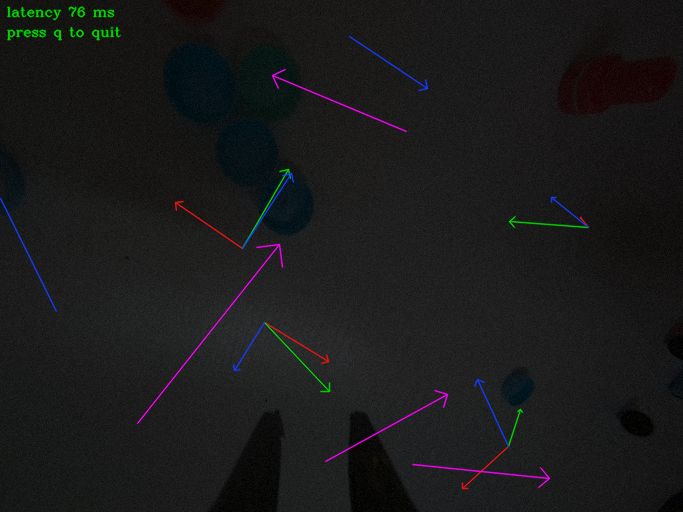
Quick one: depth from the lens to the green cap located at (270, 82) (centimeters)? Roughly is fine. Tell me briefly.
Close to 12 cm.
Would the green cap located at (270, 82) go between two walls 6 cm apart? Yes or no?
Yes
